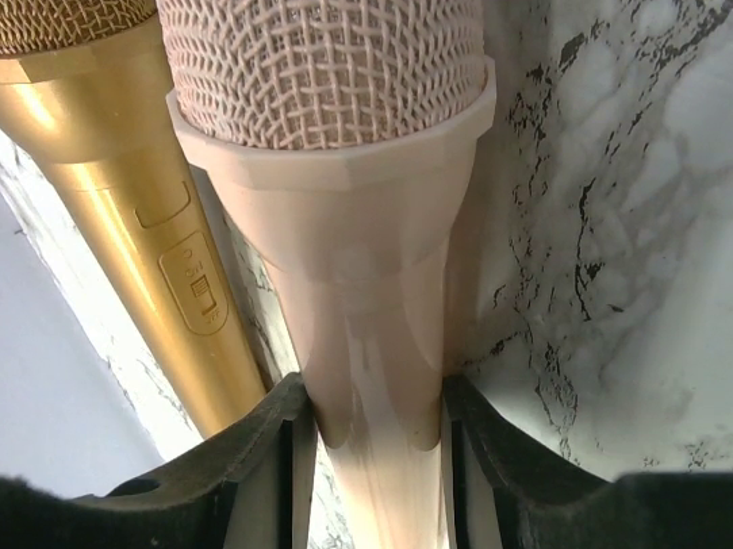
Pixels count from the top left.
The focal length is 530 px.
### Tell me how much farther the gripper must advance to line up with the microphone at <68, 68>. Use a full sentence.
Projected onto the approach axis, the distance from the fingertips to the microphone at <68, 68> comes to 1.1 in.

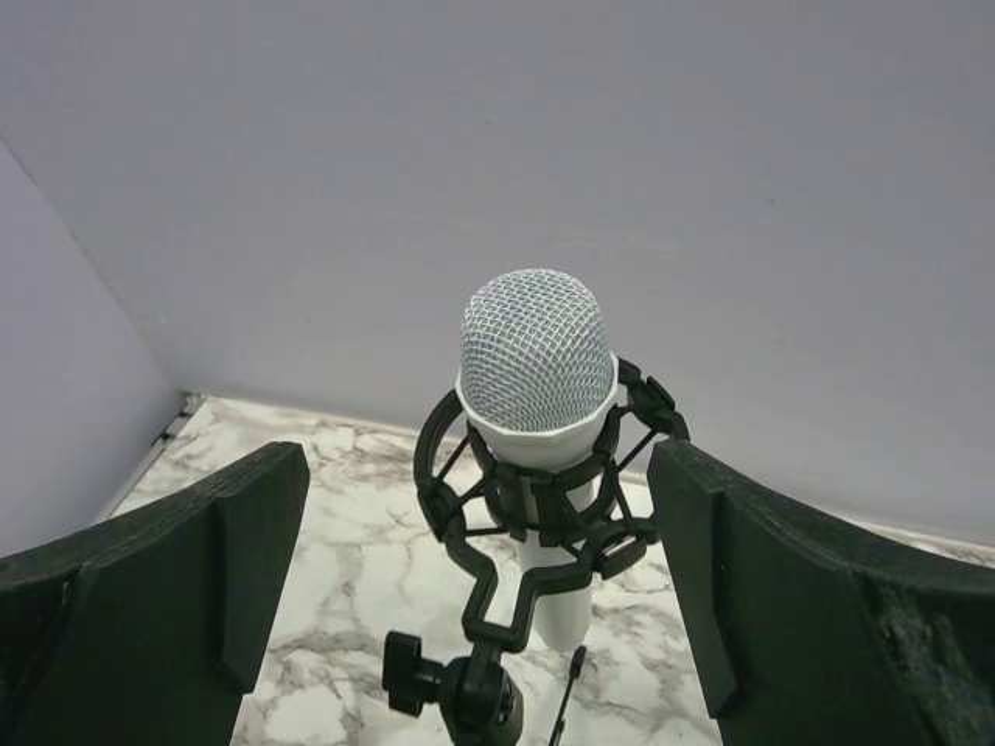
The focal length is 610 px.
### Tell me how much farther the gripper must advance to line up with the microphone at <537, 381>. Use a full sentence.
Projected onto the approach axis, the distance from the fingertips to the microphone at <537, 381> comes to 1.0 in.

